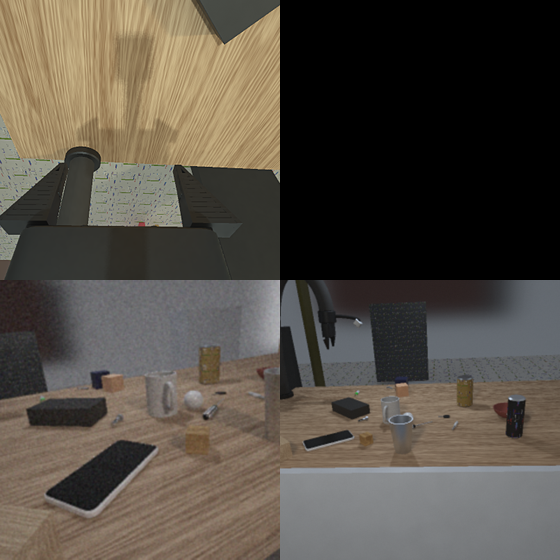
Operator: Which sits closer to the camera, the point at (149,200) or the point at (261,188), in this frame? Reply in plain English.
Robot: Closer: the point at (261,188)
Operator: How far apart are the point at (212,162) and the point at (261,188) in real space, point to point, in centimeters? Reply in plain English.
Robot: 92.3 centimetres
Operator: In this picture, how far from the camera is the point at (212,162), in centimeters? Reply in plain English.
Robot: Maybe 56.3 centimetres.
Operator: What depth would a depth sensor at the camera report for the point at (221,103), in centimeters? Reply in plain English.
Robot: About 42.2 centimetres.
